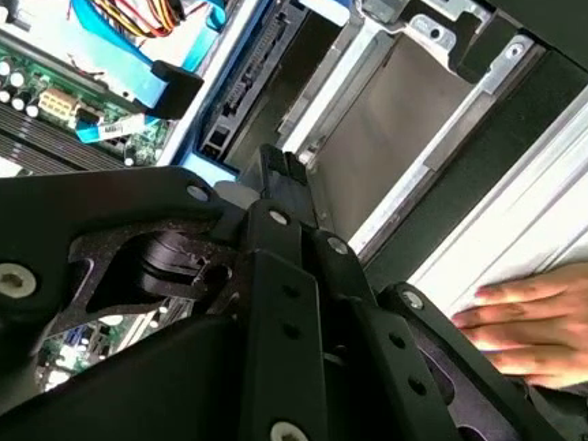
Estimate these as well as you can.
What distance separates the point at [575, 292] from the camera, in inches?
16.6 inches from the camera.
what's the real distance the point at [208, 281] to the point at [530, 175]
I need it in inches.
It comes to 13.5 inches.
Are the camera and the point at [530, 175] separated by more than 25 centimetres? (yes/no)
yes
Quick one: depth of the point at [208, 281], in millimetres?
About 116 millimetres.
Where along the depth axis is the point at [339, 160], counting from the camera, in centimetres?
Depth: 33.2 centimetres.
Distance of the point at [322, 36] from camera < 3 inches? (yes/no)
no
